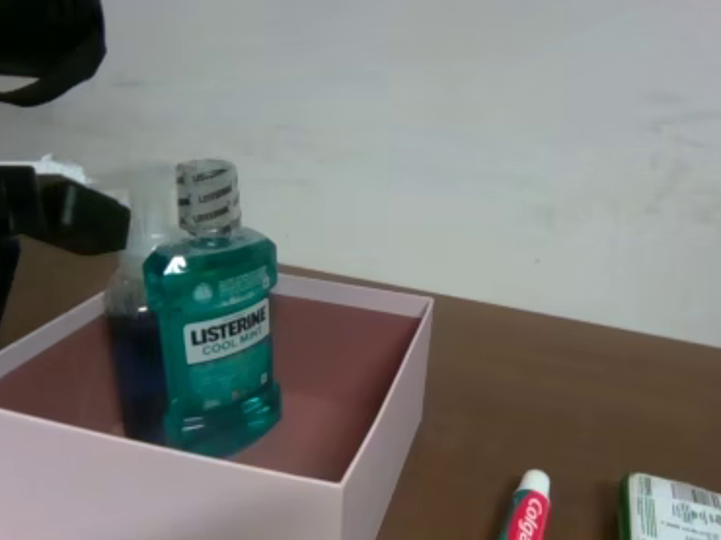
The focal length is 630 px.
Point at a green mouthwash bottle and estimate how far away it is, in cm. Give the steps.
Location: (213, 273)
Endpoints: (150, 309), (268, 306)
Span in the image = sqrt((268 - 150)^2 + (309 - 306)^2) = 118 px
Physical span ≈ 6.5 cm
Depth = focal length * physical span / span in the image = 630 * 6.5 / 118 = 34.7 cm
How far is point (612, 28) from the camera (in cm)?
50.1
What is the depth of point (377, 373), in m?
0.401
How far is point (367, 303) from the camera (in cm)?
39.7
